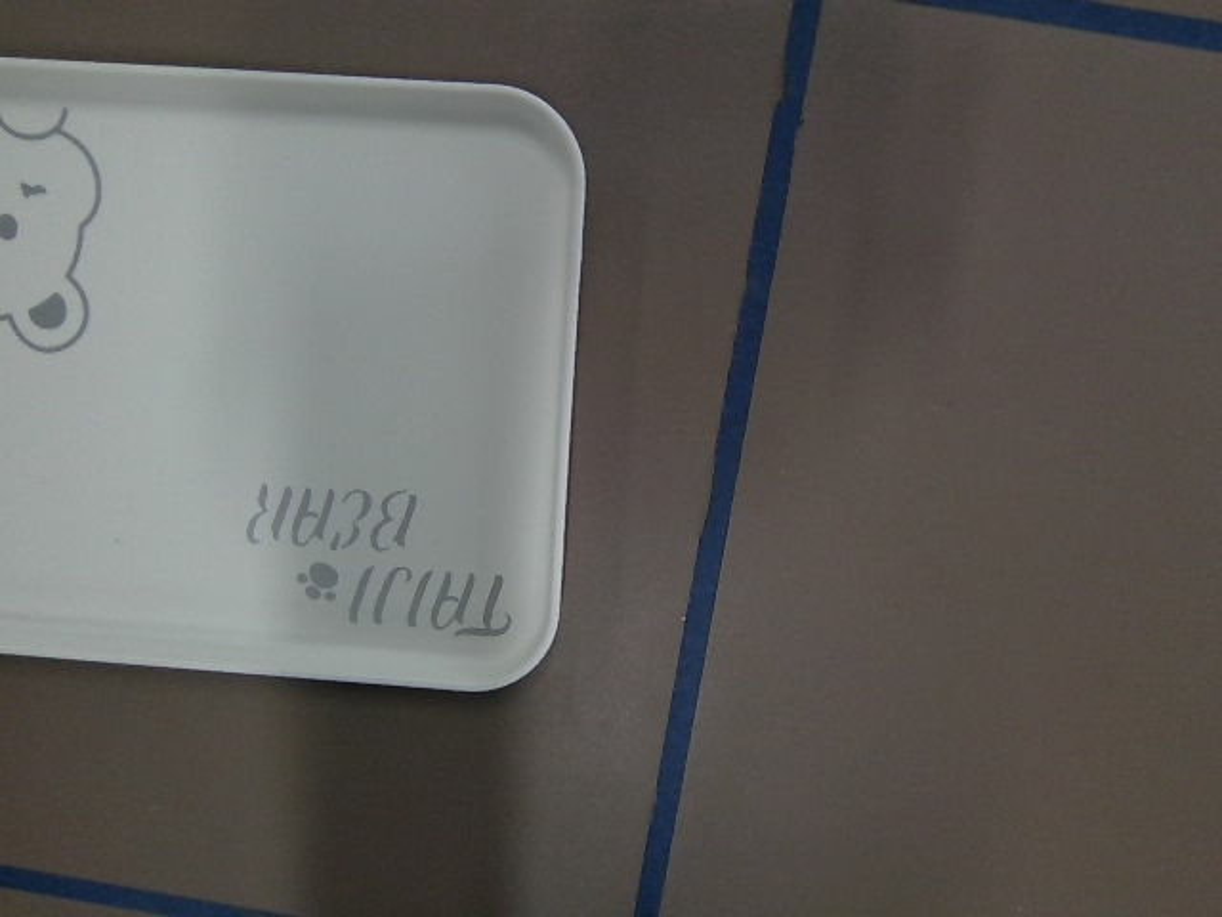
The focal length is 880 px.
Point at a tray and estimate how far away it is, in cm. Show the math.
Location: (291, 287)
Edge pixels: (262, 672), (295, 75)
Span in pixels = √((295 − 262)² + (672 − 75)²) = 598 px
Actual span ≈ 22.4 cm
Depth = focal length × actual span ÷ span in pixels = 880 × 22.4 ÷ 598 = 33.0 cm
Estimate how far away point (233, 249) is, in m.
0.329
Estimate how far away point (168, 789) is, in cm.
35.8
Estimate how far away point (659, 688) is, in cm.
34.6
